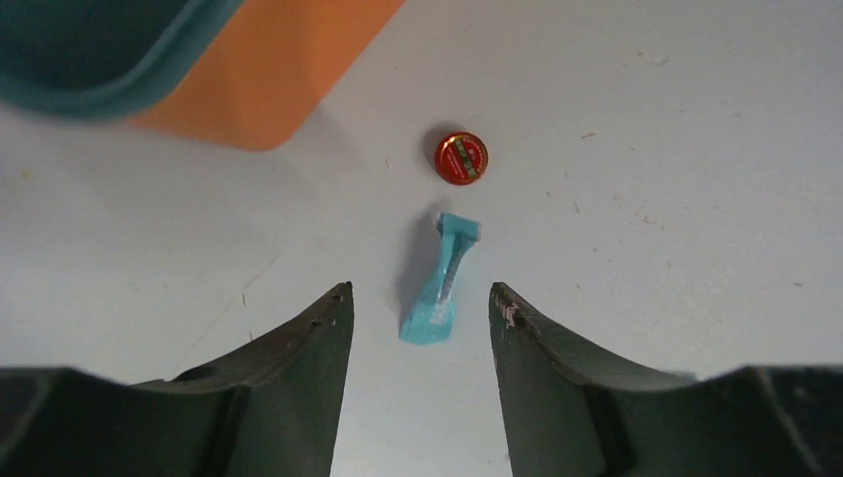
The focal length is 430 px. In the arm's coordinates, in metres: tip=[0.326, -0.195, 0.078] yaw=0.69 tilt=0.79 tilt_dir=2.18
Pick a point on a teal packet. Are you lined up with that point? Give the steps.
Teal packet: at (428, 323)
Going straight down, the gripper lands at: (410, 264)
Error right in the image ~ 0.009 m
Error up in the image ~ -0.030 m
Image right, in the arm's axes = (cos(yaw), sin(yaw)) = (cos(0.69), sin(0.69)) = (0.771, 0.637)
Image up, in the arm's axes = (-sin(yaw), cos(yaw)) = (-0.637, 0.771)
Move = error right * image right + error up * image up = 0.009 * (0.771, 0.637) + (-0.030) * (-0.637, 0.771) = (0.026, -0.017) m
Goal = tip + move = (0.326, -0.195) + (0.026, -0.017) = (0.352, -0.212) m
Length of the move = sqrt(0.026**2 + (-0.017)**2) = 0.031 m
Lined up (within 0.02 m)? 0.031 >= 0.02, so no
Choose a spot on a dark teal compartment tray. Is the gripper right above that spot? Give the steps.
Dark teal compartment tray: at (97, 55)
Going straight down, the gripper lands at: (410, 264)
Error right in the image ~ -0.077 m
Error up in the image ~ 0.067 m
Image right, in the arm's axes = (cos(yaw), sin(yaw)) = (cos(0.69), sin(0.69)) = (0.771, 0.637)
Image up, in the arm's axes = (-sin(yaw), cos(yaw)) = (-0.637, 0.771)
Move = error right * image right + error up * image up = -0.077 * (0.771, 0.637) + 0.067 * (-0.637, 0.771) = (-0.102, 0.003) m
Goal = tip + move = (0.326, -0.195) + (-0.102, 0.003) = (0.224, -0.192) m
Length of the move = sqrt((-0.102)**2 + 0.003**2) = 0.102 m
Lined up (within 0.02 m)? 0.102 >= 0.02, so no
